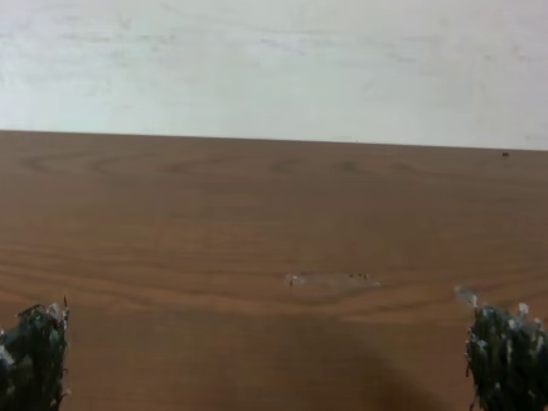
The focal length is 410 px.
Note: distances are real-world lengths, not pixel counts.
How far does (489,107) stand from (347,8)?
0.809ft

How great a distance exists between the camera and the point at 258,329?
0.310 m

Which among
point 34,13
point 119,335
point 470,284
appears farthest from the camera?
point 34,13

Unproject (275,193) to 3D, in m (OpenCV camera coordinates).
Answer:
(0.001, -0.014, 0.484)

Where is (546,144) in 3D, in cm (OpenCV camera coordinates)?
(39.7, -8.9, 60.8)

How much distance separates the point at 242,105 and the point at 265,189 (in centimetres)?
16.5

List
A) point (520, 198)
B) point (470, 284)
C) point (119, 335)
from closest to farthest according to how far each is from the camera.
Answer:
point (119, 335) < point (470, 284) < point (520, 198)

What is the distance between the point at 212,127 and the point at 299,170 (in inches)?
6.34

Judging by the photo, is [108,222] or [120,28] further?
[120,28]

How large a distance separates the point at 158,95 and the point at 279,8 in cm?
20.8

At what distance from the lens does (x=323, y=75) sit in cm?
56.4

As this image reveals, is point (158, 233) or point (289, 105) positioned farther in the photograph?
point (289, 105)

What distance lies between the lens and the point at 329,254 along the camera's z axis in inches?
15.43

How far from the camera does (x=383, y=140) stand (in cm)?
61.1

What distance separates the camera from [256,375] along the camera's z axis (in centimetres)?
27.7

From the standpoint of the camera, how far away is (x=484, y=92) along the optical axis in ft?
1.877

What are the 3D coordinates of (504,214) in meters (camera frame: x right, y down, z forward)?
(0.255, 0.010, 0.462)

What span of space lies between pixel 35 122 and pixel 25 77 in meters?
0.069

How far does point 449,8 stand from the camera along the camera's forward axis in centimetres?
51.8

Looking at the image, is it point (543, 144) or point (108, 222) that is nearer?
point (108, 222)

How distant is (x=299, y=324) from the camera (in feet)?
1.036

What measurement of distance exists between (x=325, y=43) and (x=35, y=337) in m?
0.533

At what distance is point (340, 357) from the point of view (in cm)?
29.3
